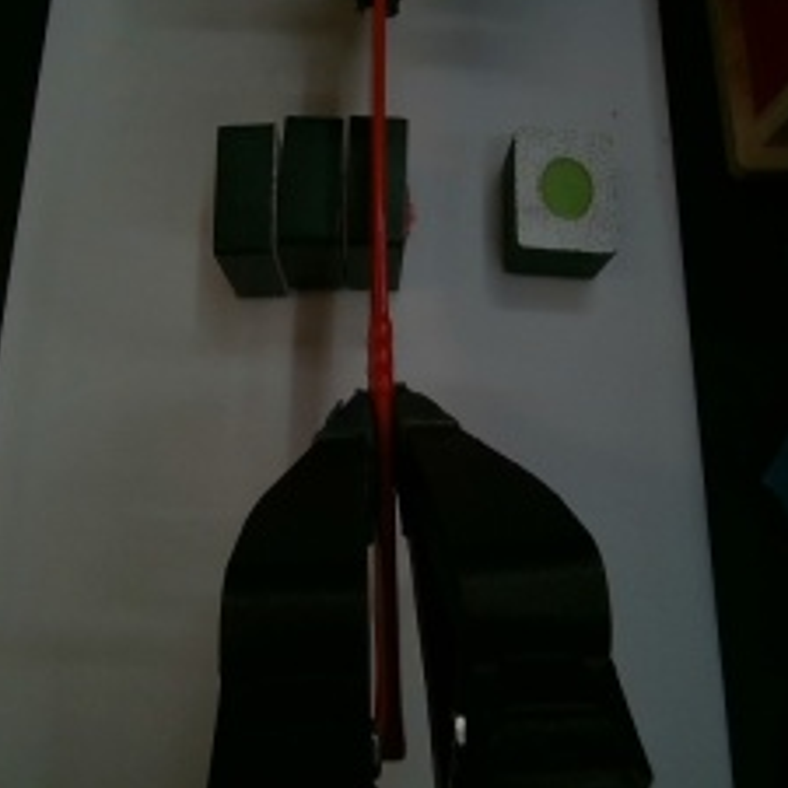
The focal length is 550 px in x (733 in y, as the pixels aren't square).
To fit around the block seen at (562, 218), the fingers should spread 4.1 cm.
